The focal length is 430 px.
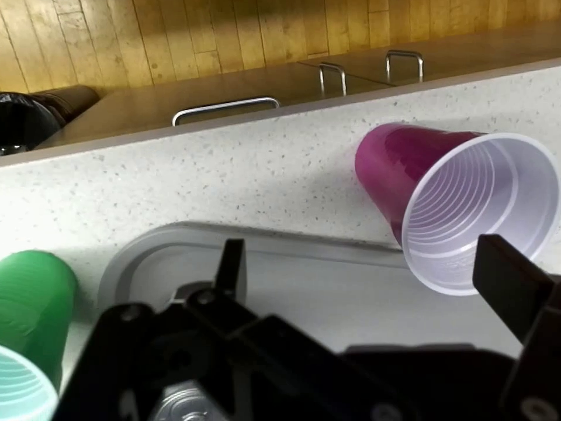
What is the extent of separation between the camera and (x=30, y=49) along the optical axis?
0.985 m

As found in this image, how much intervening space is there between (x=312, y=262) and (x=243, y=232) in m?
0.066

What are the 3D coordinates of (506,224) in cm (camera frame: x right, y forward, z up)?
(14.3, 27.2, -0.9)

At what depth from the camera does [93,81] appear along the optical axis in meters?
1.036

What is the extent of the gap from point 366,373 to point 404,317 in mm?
333

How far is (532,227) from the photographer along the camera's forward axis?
258 mm

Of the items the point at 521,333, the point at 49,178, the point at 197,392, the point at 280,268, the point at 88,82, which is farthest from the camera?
the point at 88,82

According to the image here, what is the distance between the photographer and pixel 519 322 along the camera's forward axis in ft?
0.435

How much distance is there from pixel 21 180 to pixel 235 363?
24.8cm

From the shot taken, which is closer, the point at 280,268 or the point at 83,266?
the point at 83,266

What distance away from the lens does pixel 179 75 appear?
42.09 inches

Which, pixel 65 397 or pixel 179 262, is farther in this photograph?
pixel 179 262

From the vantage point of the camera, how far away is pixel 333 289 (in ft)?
1.195

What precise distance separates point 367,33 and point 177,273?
992 mm

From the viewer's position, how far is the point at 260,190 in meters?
0.317

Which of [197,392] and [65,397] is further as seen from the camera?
[197,392]

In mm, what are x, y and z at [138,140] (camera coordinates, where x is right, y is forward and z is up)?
(-95, 287, 47)

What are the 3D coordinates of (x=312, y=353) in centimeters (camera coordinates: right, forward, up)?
(0.6, 8.7, -2.9)

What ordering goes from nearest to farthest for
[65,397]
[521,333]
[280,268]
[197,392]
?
[65,397] → [521,333] → [197,392] → [280,268]

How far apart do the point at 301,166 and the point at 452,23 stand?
105.7cm

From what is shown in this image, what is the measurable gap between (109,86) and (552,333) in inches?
43.98

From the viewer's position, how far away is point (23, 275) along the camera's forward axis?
260 millimetres

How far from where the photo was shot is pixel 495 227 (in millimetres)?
277
